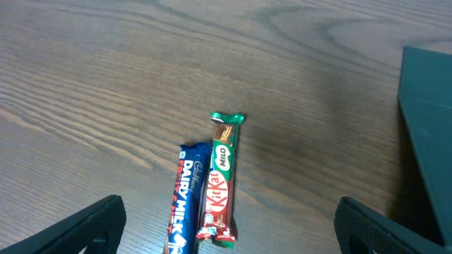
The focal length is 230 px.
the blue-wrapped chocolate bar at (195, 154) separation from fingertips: 15.9 cm.
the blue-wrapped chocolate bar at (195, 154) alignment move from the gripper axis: 3.5 cm to the left, then 6.4 cm down.
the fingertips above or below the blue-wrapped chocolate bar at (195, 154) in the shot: Below.
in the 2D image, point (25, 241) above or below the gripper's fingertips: Below.
